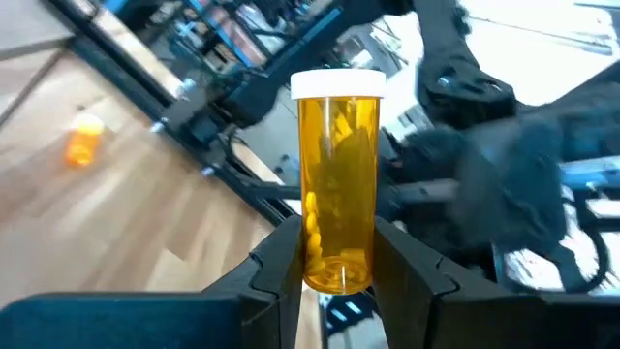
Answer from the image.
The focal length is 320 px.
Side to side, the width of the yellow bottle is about 0.9 inches.
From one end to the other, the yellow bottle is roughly 2.6 inches.
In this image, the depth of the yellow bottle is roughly 3.5 inches.
